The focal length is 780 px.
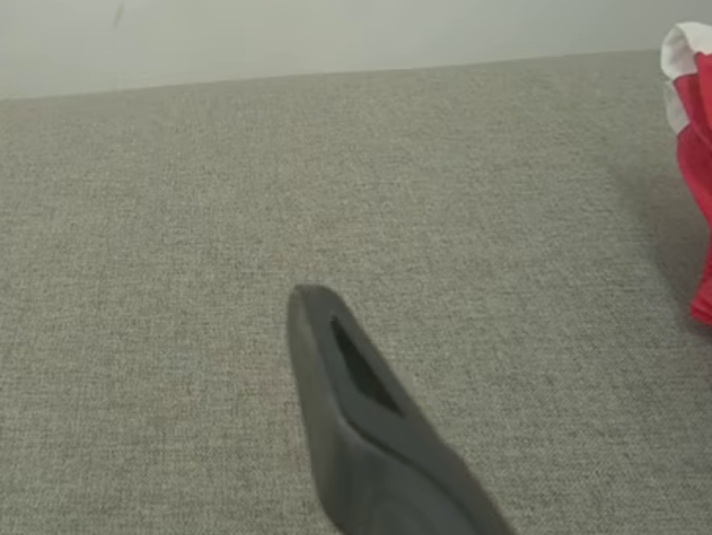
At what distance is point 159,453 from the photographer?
19.8cm

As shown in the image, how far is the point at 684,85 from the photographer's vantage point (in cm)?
26.8

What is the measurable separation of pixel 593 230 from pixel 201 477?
0.548 feet

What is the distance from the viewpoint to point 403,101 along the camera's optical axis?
39.0cm

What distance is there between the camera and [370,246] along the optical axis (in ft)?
0.918

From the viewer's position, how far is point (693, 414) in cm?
22.6

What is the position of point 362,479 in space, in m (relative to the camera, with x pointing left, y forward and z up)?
(0.000, 0.087, -0.023)

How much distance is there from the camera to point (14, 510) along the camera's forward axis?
0.178 meters

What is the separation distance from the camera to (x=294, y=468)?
0.198 metres

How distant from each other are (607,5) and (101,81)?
0.364 m

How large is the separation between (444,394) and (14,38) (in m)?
0.474

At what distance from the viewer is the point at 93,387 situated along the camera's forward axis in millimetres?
215

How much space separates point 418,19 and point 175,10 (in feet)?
0.572

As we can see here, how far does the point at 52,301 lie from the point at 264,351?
7.5 cm

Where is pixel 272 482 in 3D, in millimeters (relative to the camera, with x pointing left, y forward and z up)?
(21, 194, -54)

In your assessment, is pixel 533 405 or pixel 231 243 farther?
pixel 231 243

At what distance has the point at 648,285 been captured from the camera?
268mm

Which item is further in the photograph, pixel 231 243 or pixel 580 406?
pixel 231 243

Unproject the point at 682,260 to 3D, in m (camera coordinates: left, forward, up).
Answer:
(-0.102, 0.280, 0.002)

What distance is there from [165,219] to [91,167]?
2.38 inches
